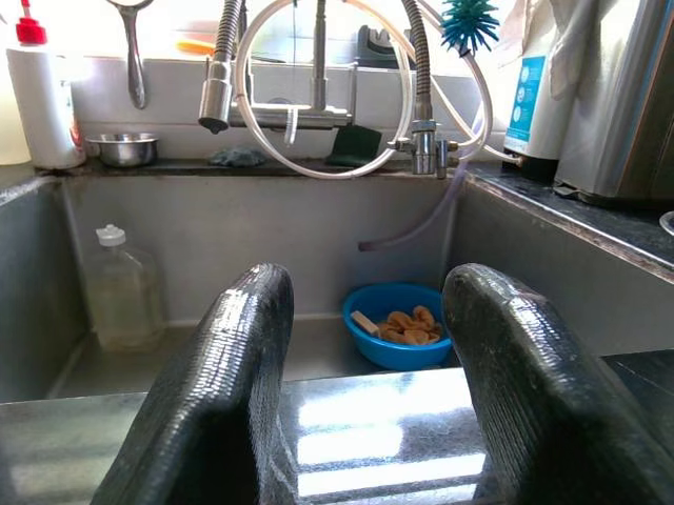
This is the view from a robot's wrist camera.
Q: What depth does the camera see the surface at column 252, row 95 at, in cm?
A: 52.8 centimeters
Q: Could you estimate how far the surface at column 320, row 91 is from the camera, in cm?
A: 53.8 centimeters
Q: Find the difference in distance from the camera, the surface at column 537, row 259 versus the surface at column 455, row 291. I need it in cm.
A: 33.4 centimeters
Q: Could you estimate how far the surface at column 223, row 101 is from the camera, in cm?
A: 31.9 centimeters
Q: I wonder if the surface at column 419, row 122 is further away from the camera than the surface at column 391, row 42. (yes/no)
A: no
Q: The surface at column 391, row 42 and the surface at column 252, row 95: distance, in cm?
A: 21.5 centimeters
